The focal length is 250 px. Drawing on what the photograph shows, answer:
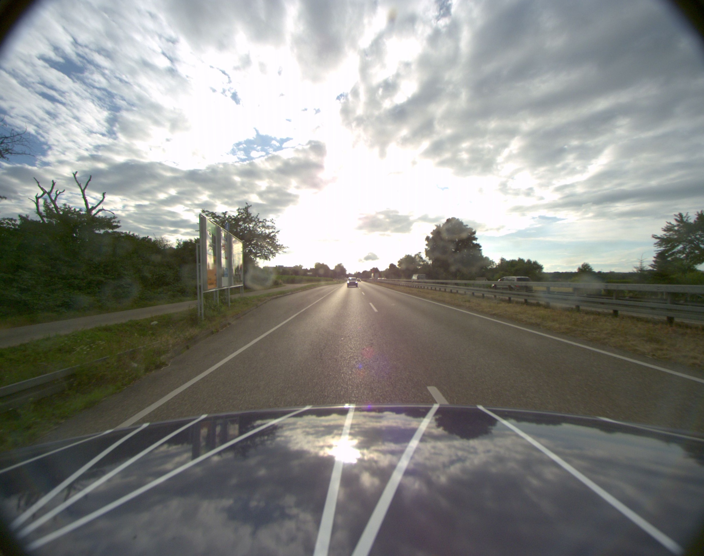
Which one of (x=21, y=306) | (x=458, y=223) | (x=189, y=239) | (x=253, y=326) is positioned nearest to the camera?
(x=253, y=326)

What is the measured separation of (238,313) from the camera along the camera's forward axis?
10901mm

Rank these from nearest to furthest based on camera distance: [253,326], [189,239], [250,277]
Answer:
[253,326] → [189,239] → [250,277]

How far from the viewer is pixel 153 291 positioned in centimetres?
1660

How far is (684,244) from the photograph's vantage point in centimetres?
4235

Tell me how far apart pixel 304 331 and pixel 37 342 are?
24.1ft

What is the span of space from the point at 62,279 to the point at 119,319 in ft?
15.9

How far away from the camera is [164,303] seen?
15.3 meters

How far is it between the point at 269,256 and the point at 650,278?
40.6 meters

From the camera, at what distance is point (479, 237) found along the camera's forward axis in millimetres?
49514

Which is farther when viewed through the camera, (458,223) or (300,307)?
(458,223)

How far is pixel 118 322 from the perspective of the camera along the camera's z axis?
9.90m

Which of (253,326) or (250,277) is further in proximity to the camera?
(250,277)

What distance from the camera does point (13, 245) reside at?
10464 millimetres

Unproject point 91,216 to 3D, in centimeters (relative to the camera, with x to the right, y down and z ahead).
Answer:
(-1590, -391, 1501)

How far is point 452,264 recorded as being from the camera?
4659 centimetres

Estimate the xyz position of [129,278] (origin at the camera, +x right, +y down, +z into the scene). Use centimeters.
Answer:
(-1285, -12, 1421)

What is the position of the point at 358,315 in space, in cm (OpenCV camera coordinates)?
(22, 152, 1087)

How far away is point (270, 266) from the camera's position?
140ft

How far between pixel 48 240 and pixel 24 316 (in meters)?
5.37

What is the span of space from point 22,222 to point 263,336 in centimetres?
1658

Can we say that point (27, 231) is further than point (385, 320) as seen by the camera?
Yes

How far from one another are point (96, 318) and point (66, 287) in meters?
3.21
